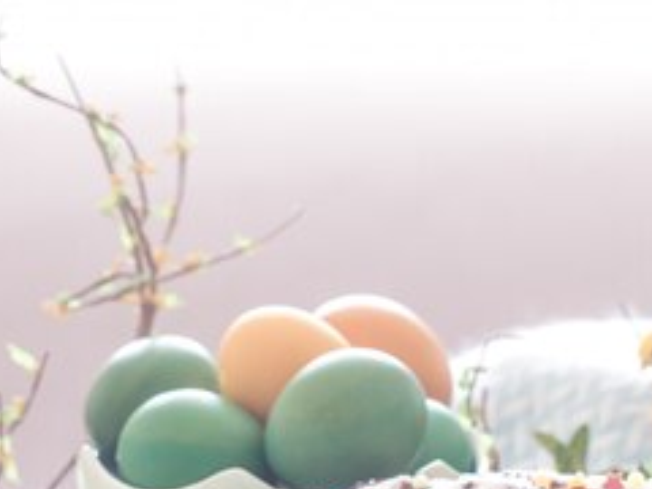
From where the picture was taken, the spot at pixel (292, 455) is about 4 ft away.
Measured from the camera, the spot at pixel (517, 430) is 5 ft away.
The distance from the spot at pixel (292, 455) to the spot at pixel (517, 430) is 1 ft.
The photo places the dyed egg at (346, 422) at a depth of 4 ft.
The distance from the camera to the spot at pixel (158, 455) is 4 ft.
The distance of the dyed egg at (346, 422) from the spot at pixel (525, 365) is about 1 ft.
